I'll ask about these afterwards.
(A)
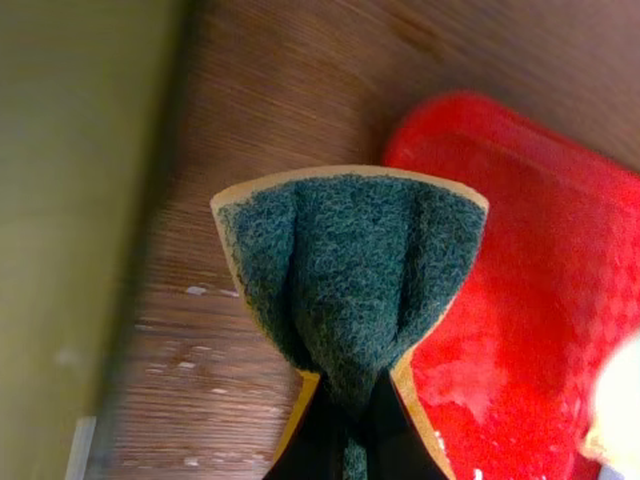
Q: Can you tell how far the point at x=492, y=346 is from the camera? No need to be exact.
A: 23cm
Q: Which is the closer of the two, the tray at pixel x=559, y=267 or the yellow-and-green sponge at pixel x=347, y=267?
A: the yellow-and-green sponge
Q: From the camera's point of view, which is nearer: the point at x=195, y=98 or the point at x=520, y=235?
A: the point at x=195, y=98
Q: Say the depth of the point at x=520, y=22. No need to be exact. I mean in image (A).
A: 23cm
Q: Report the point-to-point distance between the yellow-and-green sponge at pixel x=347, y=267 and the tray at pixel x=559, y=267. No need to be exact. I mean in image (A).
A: 22cm
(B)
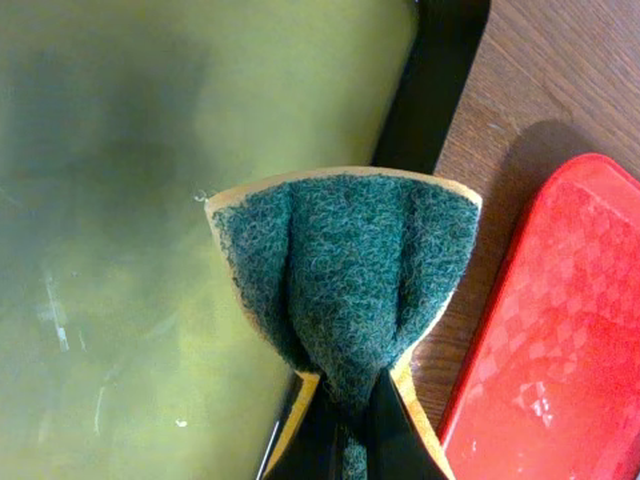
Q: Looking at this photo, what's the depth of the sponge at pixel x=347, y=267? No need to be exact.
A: 8cm
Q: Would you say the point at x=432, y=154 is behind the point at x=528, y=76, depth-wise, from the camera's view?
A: no
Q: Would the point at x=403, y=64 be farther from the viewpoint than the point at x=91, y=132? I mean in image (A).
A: yes
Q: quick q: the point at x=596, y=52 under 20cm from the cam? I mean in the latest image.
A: no
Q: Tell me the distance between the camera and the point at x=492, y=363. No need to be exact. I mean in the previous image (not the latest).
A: 23cm
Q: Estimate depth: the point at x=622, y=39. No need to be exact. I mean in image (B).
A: 25cm
